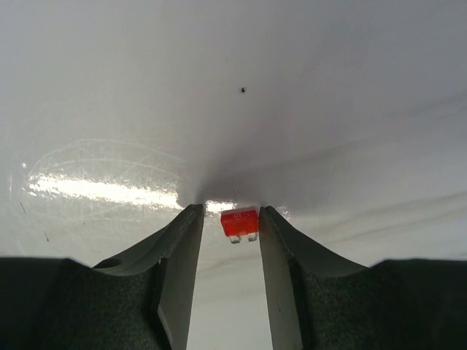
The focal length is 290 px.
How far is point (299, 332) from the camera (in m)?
0.07
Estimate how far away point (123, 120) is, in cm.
13.0
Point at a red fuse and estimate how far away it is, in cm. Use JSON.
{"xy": [238, 222], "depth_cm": 14.7}
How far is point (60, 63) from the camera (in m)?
0.12
